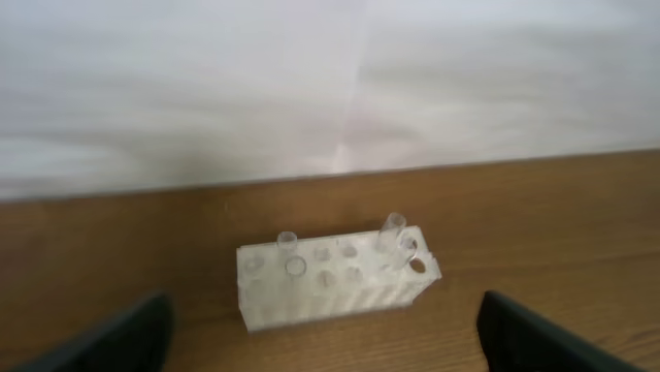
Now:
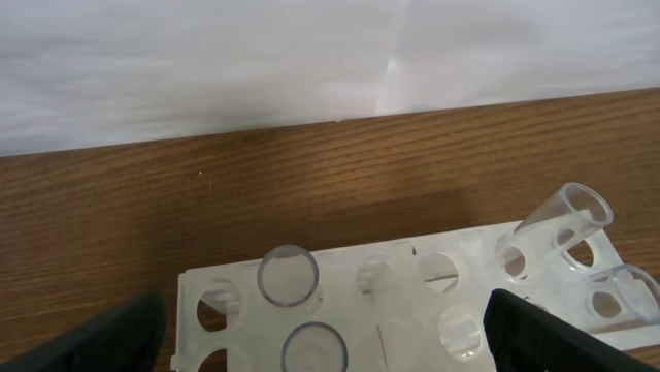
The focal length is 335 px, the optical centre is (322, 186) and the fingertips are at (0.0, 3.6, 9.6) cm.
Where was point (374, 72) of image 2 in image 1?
[330, 151]
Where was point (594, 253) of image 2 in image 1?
[416, 245]
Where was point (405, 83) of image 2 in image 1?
[349, 156]
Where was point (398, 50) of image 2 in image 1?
[344, 139]
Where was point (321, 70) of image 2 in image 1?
[299, 150]
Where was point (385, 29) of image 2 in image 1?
[335, 130]
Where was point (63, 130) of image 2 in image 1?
[139, 179]
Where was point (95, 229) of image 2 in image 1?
[163, 237]
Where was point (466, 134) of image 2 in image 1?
[386, 186]
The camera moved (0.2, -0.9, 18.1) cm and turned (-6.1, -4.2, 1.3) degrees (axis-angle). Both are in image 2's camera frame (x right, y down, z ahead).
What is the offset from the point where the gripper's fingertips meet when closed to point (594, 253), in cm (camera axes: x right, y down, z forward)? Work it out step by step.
In image 1: (416, 245)
Lens distortion: small
Corrected for the turn = (416, 245) rotated by (6.1, 4.2, -1.3) degrees = (443, 207)
Shift in x = 443 - 594 = -151 px
Pixels from centre = 443 - 322 = 121 px
Depth = (focal length · move right - pixels from centre · move ahead) / shift = (335 · 0.2 - 121 · 18.1) / (-151) = (67 - 2190.1) / (-151) = -2123.1 / (-151) = 14.1 cm
Right of the camera = (x - centre x) · depth / focal length = (594 - 322) · 14.1 / 335 = 11.4 cm
Down from the camera = (y - centre y) · depth / focal length = (253 - 186) · 14.1 / 335 = 2.8 cm
Offset = (right, down, depth) - fingertips = (11.4, 2.8, 14.1) - (0.0, 3.6, 9.6) = (11.4, -0.8, 4.5) cm
Is that point where the fingertips would close? no
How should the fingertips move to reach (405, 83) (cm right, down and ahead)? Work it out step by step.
In image 1: (349, 156)
Lens distortion: small
Corrected for the turn = (349, 156) rotated by (6.1, 4.2, -1.3) degrees = (373, 118)
Shift in y = 118 - 83 = 35 px
Pixels from centre = 118 - 186 = -68 px
Depth = (focal length · move down - pixels from centre · move ahead) / shift = (335 · (-0.9) - (-68) · 18.1) / 35 = (-301.5 - (-1230.8)) / 35 = 929.3 / 35 = 26.6 cm
Right of the camera = (x - centre x) · depth / focal length = (405 - 322) · 26.6 / 335 = 6.6 cm
Down from the camera = (y - centre y) · depth / focal length = (83 - 186) · 26.6 / 335 = -8.2 cm
Offset = (right, down, depth) - fingertips = (6.6, -8.2, 26.6) - (0.0, 3.6, 9.6) = (6.6, -11.8, 17.0) cm
Is that point where the fingertips would close? no
